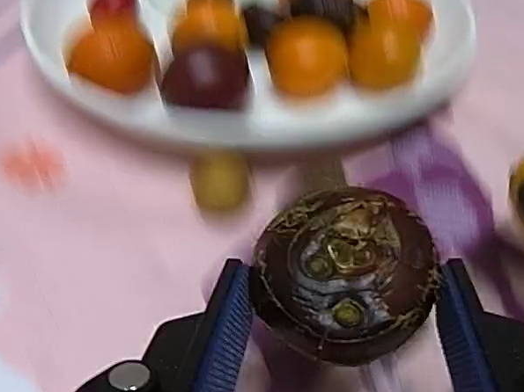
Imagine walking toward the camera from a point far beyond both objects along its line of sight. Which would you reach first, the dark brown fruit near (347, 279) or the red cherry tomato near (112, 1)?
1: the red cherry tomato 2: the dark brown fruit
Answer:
1
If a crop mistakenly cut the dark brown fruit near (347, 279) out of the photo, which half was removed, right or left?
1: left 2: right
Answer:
2
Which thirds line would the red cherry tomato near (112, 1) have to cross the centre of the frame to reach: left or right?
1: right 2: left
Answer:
1
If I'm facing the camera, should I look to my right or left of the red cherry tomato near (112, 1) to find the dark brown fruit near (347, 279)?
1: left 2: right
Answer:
1
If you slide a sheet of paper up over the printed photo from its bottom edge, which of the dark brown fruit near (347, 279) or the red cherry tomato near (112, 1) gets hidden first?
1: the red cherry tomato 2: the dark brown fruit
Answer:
2
